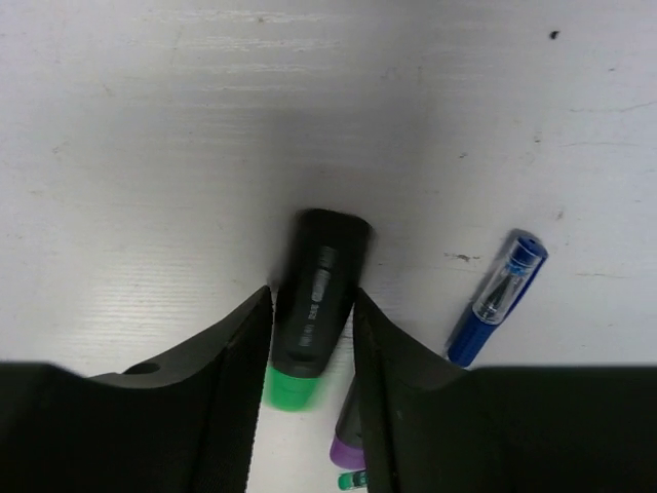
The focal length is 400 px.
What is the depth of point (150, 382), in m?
0.064
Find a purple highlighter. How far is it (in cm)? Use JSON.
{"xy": [347, 456], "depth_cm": 21.3}
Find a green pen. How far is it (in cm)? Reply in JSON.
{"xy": [354, 480], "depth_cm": 27.6}
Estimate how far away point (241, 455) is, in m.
0.102
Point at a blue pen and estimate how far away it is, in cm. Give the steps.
Position in the image: (520, 264)
Edges: (482, 293), (510, 310)
Size in pixels = √((510 − 482)² + (310 − 293)²) = 33 px
Real size ≈ 1.1 cm
Depth = focal length × real size ÷ size in pixels = 400 × 1.1 ÷ 33 = 13.3 cm
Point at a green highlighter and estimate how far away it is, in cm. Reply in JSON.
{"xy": [330, 245], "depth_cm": 12.3}
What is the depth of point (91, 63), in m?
0.097
